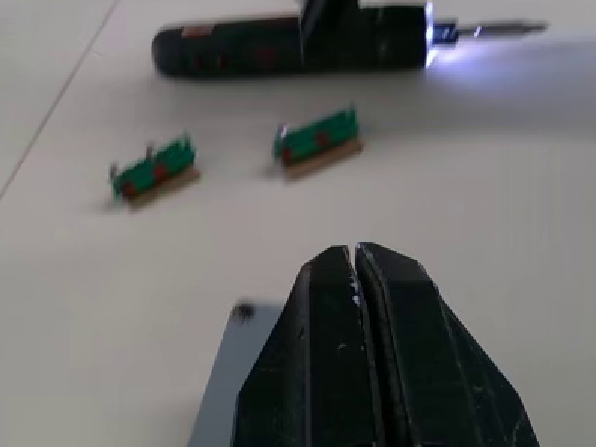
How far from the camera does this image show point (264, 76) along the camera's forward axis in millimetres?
381

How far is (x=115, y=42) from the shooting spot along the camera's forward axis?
43.6cm

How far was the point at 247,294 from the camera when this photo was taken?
280 millimetres

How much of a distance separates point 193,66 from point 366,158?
132 millimetres

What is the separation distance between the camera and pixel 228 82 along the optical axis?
1.258 ft

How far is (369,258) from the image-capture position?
0.09 meters

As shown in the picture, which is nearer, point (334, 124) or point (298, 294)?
point (298, 294)

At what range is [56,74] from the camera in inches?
16.62

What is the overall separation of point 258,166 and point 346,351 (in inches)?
10.67

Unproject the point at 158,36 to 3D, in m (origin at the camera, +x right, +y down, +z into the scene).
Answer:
(-0.090, -0.120, 0.379)

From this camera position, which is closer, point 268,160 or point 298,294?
point 298,294

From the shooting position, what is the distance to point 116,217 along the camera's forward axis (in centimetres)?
32.4

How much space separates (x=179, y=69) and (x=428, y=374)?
0.35 m

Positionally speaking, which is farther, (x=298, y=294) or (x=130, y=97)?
(x=130, y=97)

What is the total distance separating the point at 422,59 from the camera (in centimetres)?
34.9

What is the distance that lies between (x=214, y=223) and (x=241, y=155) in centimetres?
4.9

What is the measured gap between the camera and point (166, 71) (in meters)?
0.38

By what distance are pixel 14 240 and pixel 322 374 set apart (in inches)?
12.06

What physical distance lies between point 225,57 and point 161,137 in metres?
0.06

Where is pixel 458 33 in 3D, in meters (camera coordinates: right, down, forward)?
(0.099, -0.117, 0.361)

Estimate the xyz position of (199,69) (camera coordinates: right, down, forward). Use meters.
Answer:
(-0.063, -0.098, 0.376)
